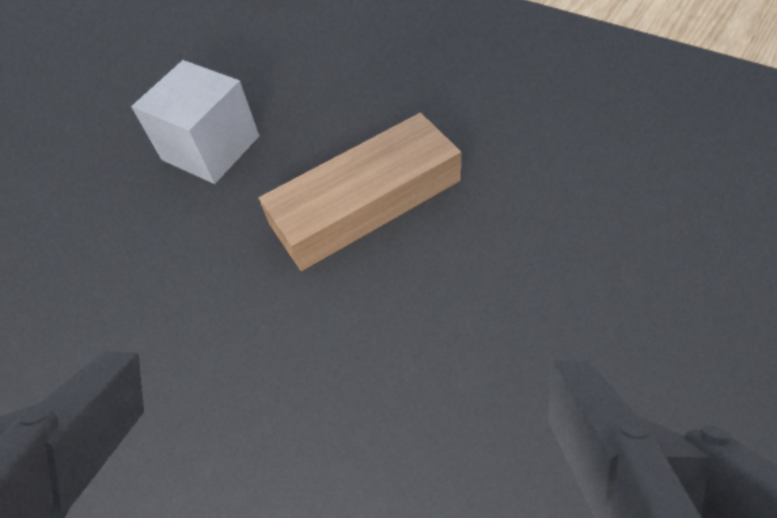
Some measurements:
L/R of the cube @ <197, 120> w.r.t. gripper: left
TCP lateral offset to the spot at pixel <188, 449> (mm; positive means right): -96
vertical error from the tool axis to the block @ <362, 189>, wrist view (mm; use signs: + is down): -12
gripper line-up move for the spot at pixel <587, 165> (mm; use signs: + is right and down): [146, -23]
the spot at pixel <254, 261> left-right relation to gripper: left
